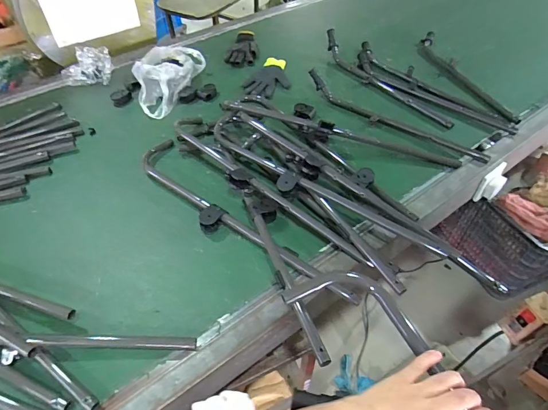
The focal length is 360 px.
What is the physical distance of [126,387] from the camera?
1.899 ft

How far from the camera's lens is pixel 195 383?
1.867 ft

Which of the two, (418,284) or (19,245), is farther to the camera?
(418,284)

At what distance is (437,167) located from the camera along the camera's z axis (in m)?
0.91

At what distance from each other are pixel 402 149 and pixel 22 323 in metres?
0.91

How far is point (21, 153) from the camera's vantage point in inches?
37.12

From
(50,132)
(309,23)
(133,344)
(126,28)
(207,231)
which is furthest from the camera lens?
(309,23)

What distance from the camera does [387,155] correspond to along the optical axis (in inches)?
36.83

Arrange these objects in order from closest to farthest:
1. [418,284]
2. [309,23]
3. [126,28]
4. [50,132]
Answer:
[50,132], [126,28], [309,23], [418,284]

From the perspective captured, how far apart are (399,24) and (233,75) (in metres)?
0.77

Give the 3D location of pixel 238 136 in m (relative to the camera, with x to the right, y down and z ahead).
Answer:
(-0.095, -0.184, 0.970)

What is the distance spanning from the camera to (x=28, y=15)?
1.13 meters

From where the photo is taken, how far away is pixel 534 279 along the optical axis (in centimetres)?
146.3

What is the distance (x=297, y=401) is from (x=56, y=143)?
925 mm

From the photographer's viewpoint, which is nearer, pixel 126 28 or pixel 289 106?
pixel 289 106

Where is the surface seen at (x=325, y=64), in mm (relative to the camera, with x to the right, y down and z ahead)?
(177, -483, 1242)

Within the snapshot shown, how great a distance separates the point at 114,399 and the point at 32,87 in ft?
3.52

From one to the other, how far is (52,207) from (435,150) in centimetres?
94.8

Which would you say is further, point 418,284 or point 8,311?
point 418,284

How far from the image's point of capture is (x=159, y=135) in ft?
3.32

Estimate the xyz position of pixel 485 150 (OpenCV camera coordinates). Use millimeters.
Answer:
(548, -142, 935)

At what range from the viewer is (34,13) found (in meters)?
1.13

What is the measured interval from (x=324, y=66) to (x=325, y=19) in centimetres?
45.1
